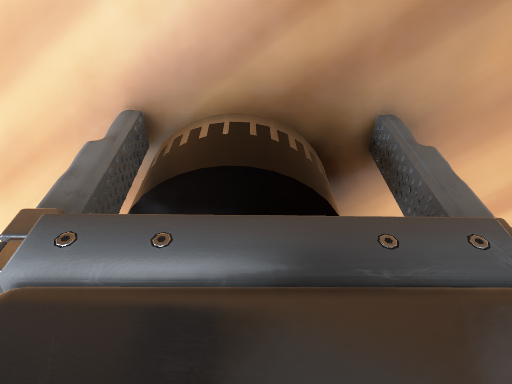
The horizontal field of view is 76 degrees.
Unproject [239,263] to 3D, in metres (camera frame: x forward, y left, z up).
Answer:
(0.068, 0.003, -0.015)

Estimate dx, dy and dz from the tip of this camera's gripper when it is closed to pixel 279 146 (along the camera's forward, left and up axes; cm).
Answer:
(-2.4, -0.8, -1.1)

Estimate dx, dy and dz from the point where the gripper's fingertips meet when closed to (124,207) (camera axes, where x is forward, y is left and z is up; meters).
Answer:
(0.027, 0.078, -0.039)

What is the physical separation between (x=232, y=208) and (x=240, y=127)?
3.8cm

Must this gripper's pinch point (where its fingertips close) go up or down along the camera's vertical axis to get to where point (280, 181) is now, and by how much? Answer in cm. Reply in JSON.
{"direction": "down", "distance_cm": 2.6}

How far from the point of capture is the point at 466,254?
0.234ft

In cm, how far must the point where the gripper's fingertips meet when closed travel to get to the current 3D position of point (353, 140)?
4.7

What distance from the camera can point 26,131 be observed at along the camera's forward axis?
16.0 centimetres

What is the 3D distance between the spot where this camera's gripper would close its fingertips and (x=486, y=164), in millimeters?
123

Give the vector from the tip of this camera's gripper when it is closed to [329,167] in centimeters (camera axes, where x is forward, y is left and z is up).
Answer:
(1.4, -3.7, -1.7)

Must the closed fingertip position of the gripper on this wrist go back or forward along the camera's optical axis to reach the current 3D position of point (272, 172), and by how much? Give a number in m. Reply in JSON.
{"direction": "back", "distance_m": 0.042}

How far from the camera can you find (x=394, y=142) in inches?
5.46

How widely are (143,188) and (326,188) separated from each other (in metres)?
0.08

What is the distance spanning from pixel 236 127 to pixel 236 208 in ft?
0.12

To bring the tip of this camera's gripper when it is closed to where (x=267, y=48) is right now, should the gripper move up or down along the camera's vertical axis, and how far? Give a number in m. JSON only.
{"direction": "up", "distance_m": 0.031}

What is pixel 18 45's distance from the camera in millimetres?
137

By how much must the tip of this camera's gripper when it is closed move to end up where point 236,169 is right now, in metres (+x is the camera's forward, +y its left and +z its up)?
(-0.043, 0.009, -0.022)

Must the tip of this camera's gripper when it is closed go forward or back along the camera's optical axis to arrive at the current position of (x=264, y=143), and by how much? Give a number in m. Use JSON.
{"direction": "back", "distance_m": 0.026}

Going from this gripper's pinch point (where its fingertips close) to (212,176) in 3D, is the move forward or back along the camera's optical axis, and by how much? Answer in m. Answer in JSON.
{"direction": "back", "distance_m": 0.041}

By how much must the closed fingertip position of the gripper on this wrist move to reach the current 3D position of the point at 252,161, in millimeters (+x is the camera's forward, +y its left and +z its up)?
(-40, 4, -19)
